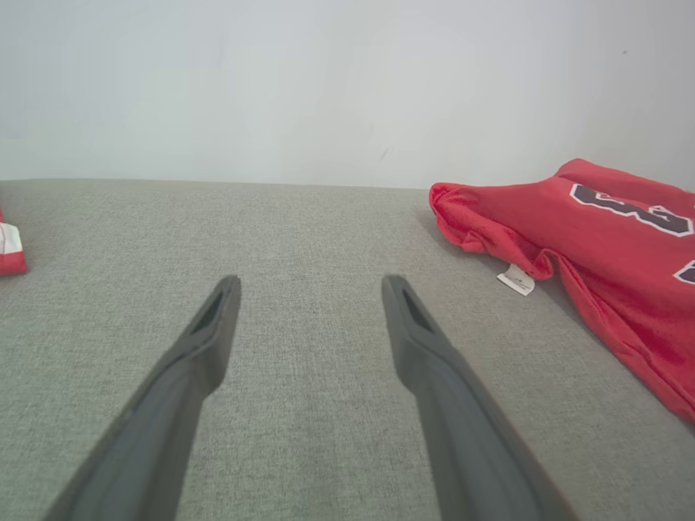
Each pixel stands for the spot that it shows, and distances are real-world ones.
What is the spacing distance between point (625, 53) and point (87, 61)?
2.774 feet

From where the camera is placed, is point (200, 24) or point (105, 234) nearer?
point (105, 234)

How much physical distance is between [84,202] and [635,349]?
0.469 m

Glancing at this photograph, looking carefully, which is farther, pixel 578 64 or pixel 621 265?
pixel 578 64

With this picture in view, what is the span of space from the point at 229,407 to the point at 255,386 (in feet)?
0.056

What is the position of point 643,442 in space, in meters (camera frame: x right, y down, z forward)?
(0.164, 0.101, 0.200)

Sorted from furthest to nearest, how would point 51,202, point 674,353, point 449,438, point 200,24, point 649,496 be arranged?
point 200,24, point 51,202, point 674,353, point 649,496, point 449,438

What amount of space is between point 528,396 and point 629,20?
2.297 ft

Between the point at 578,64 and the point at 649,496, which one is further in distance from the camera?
the point at 578,64

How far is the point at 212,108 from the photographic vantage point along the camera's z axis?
0.514 meters

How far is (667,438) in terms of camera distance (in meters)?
0.205

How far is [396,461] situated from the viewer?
166 mm

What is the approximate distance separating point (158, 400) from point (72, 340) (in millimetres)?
168

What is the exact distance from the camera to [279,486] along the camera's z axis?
0.147 m

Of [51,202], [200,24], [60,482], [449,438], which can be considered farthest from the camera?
[200,24]

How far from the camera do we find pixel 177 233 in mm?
282

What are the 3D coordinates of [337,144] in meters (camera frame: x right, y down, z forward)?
(-0.018, -0.192, 0.588)

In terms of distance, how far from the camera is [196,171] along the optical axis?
551mm

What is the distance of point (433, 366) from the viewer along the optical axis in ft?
0.257

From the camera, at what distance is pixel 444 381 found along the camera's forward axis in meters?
0.075

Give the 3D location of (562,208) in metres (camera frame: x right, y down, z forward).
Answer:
(0.160, -0.039, 0.281)

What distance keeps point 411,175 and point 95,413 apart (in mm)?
594

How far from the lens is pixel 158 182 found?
38.8 centimetres
